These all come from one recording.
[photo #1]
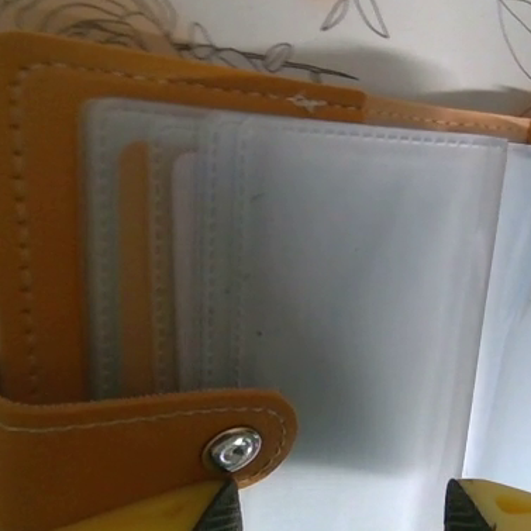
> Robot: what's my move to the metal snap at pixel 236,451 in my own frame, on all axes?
Roughly 0.017 m to the left, 0.014 m up and 0.002 m back.
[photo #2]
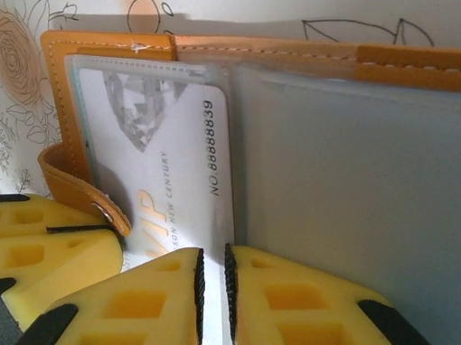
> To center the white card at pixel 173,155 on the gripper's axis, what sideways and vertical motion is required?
0.011 m to the left and 0.025 m up, then it's aligned.
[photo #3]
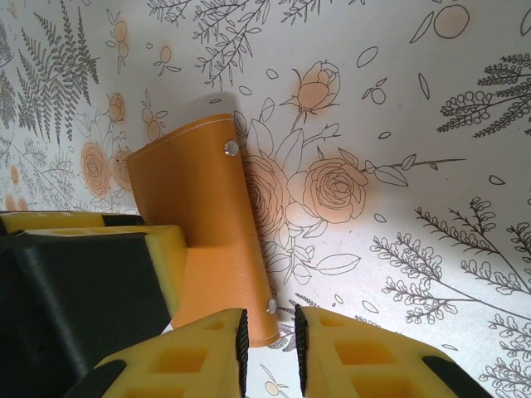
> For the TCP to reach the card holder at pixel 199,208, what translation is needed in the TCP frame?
0.032 m to the left, 0.006 m up and 0.063 m forward from the fingertips.
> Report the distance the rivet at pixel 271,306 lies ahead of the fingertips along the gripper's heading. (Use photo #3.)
The rivet at pixel 271,306: 0.045 m.
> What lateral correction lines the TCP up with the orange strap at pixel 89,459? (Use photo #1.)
Something like 0.035 m to the left.
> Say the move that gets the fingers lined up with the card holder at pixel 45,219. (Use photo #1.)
It needs 0.039 m to the left and 0.051 m up.
